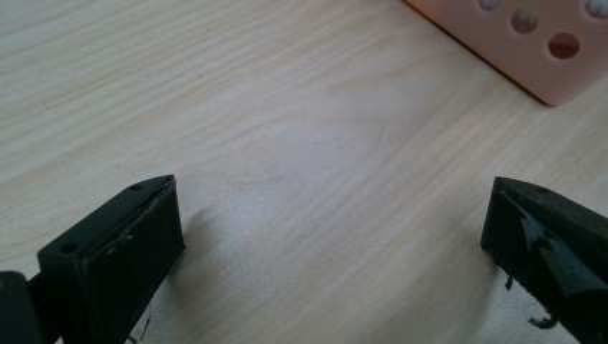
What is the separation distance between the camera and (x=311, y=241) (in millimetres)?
99

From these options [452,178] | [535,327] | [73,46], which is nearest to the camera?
[535,327]

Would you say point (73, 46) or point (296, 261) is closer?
point (296, 261)

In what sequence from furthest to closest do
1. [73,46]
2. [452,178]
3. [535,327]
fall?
[73,46] → [452,178] → [535,327]

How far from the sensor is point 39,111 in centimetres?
12.7

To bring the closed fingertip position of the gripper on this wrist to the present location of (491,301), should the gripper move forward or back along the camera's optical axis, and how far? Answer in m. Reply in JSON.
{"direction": "back", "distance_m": 0.027}

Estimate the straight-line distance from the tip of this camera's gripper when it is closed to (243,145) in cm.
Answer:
3.7

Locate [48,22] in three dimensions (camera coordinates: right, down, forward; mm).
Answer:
(-122, -71, 147)

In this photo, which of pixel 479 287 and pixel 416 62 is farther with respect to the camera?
pixel 416 62

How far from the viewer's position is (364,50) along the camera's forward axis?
0.132 meters

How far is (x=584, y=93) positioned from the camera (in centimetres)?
11.2

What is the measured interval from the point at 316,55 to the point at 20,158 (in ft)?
0.403

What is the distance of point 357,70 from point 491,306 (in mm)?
95

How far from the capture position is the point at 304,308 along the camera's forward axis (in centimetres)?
9.2

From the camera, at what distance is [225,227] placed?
0.341 ft

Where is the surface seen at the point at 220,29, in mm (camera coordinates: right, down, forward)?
(-38, -65, 141)

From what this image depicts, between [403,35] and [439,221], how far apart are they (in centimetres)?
8.4

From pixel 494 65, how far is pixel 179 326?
0.146 m

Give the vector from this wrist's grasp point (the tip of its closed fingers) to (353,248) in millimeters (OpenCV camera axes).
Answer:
(6, 16, -16)

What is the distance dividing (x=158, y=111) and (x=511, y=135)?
0.133m

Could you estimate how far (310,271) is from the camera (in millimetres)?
96

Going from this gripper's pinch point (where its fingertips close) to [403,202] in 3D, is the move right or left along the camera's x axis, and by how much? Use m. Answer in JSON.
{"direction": "right", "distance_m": 0.023}

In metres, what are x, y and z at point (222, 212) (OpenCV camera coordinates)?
(-0.028, 0.014, 0.106)

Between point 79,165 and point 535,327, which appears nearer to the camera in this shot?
point 535,327

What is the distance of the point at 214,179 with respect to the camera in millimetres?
111

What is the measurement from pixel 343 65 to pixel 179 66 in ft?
0.230

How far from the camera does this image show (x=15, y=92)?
131mm
